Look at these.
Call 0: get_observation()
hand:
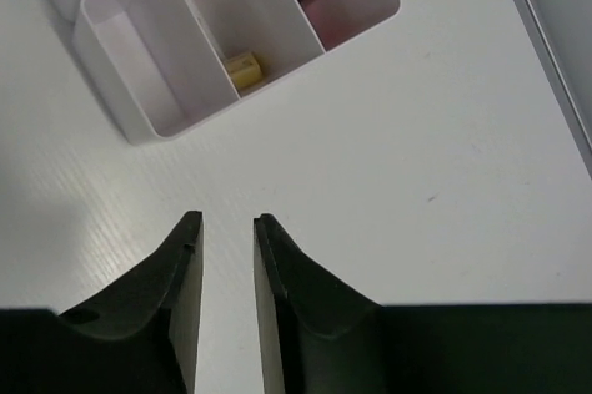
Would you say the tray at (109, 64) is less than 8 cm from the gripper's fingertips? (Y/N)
N
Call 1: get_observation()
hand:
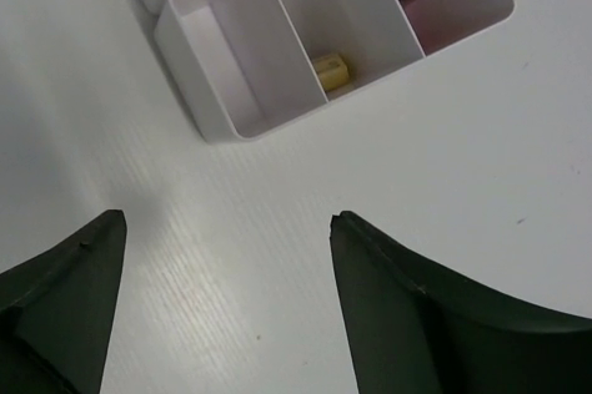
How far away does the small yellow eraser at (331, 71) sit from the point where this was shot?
about 30.4 cm
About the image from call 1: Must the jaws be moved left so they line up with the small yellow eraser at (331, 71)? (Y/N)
N
